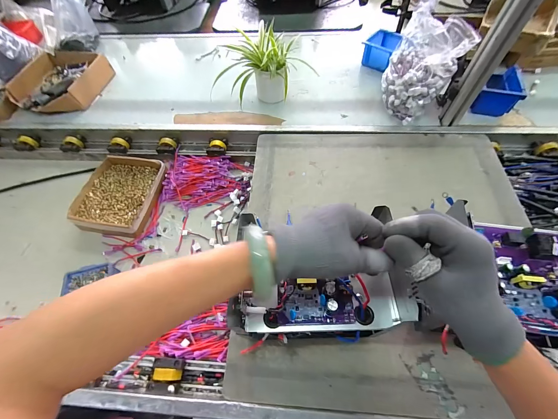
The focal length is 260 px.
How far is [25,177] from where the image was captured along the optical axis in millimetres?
761

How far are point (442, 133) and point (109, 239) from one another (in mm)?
898

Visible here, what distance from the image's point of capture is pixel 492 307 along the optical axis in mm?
215

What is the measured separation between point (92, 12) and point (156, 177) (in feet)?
3.187

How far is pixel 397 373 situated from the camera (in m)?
0.412

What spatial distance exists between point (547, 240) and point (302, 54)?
0.872m

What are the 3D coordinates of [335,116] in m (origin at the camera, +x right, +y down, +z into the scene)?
(0.160, -0.262, 0.724)

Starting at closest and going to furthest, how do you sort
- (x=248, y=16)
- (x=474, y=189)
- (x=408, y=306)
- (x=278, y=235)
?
(x=278, y=235) < (x=408, y=306) < (x=474, y=189) < (x=248, y=16)

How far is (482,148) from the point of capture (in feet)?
2.080

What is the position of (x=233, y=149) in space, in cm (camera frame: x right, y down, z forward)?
(-13.1, -17.2, 74.3)

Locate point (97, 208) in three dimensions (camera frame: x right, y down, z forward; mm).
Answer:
(-471, -4, 668)

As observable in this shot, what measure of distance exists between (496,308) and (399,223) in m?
0.102

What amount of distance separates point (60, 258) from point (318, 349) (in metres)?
0.717

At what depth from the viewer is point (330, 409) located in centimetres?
39.5

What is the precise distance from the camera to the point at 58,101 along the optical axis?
745 mm

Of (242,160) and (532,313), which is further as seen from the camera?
(242,160)

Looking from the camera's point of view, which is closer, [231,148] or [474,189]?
[474,189]

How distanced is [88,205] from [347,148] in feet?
2.256

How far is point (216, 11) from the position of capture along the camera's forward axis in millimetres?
1072

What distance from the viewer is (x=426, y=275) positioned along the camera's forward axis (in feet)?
0.743

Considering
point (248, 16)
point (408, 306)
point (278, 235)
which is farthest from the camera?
point (248, 16)

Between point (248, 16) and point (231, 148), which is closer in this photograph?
point (231, 148)

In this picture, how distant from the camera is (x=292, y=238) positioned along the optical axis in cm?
23.0
